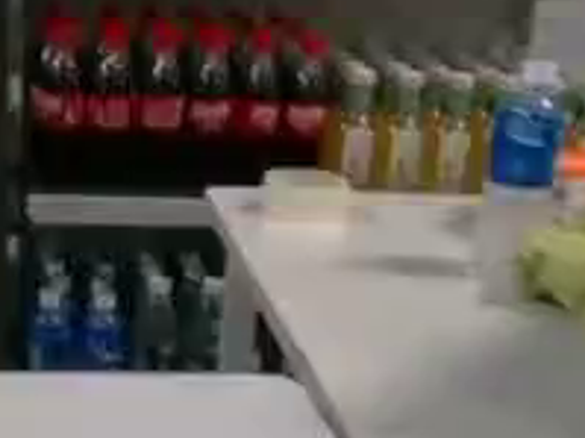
farthest of pixel (77, 16) and pixel (348, 342): pixel (77, 16)
pixel (174, 95) depth value: 1.41 m
distance between pixel (133, 113) and pixel (465, 95): 0.49 m
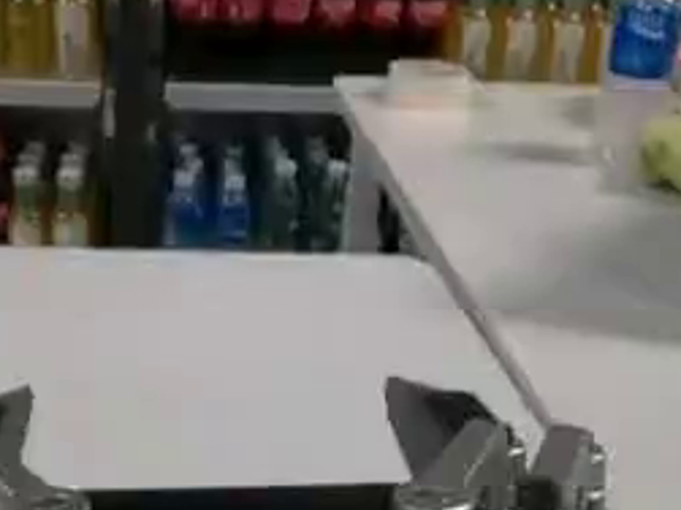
farthest of pixel (120, 20) and pixel (223, 183): pixel (223, 183)
pixel (280, 432) depth value: 0.47 m
distance between pixel (264, 278) and pixel (120, 20): 0.71 m
